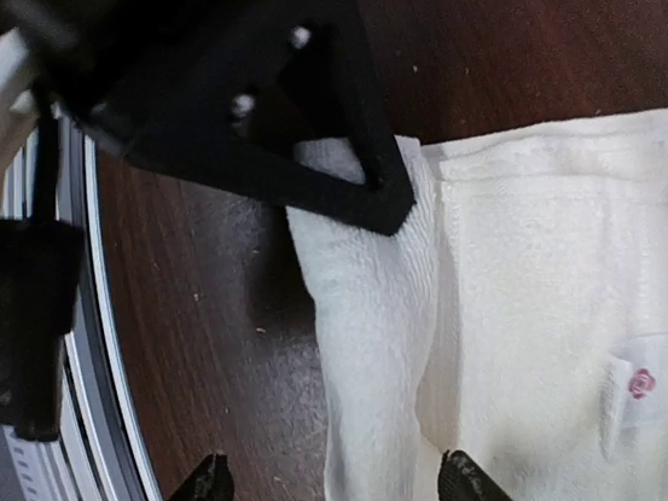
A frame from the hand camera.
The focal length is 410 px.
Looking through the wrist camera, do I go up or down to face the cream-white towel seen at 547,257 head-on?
up
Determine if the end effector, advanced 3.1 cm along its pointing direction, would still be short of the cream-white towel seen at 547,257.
yes
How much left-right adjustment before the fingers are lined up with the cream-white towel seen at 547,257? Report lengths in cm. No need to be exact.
7 cm to the right
